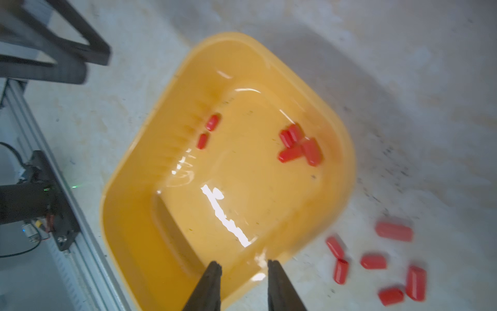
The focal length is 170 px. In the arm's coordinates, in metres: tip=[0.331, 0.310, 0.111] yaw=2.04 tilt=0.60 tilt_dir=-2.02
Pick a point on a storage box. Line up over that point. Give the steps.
Storage box: at (125, 228)
Spot straight below the gripper: (280, 216)
Offset right in the image ≈ -0.172 m
Offset up in the image ≈ -0.021 m
Image right, in the arm's axes = (cos(yaw), sin(yaw)) = (cos(2.04), sin(2.04)) = (-0.452, 0.892)
Image up, in the arm's axes = (-sin(yaw), cos(yaw)) = (-0.892, -0.452)
Move = offset right × image right + offset up × image up = -0.172 × (-0.452, 0.892) + (-0.021) × (-0.892, -0.452) = (0.096, -0.144) m
Target = tip + move = (0.331, 0.310) + (0.096, -0.144) = (0.427, 0.166) m
Distance to move = √(0.096² + (-0.144)²) = 0.173 m
Lined up before the move (within 0.02 m)? 0.173 ≥ 0.02, so no
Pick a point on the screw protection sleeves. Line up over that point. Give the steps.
Screw protection sleeves: at (394, 230)
Spot straight below the gripper: (280, 216)
Offset right in the image ≈ 0.094 m
Offset up in the image ≈ 0.000 m
Image right, in the arm's axes = (cos(yaw), sin(yaw)) = (cos(2.04), sin(2.04)) = (-0.452, 0.892)
Image up, in the arm's axes = (-sin(yaw), cos(yaw)) = (-0.892, -0.452)
Move = offset right × image right + offset up × image up = 0.094 × (-0.452, 0.892) + 0.000 × (-0.892, -0.452) = (-0.042, 0.084) m
Target = tip + move = (0.331, 0.310) + (-0.042, 0.084) = (0.289, 0.394) m
Distance to move = √((-0.042)² + 0.084²) = 0.094 m
Lined up before the move (within 0.02 m)? 0.094 ≥ 0.02, so no
